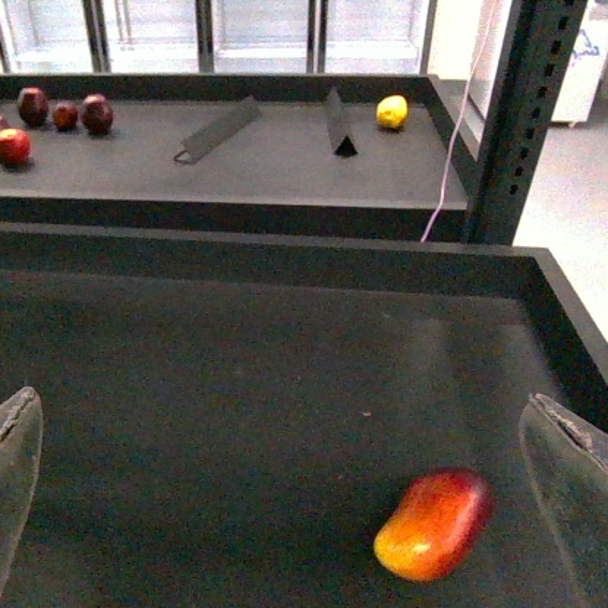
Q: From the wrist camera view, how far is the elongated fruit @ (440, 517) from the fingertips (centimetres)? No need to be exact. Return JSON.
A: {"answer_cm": 42}
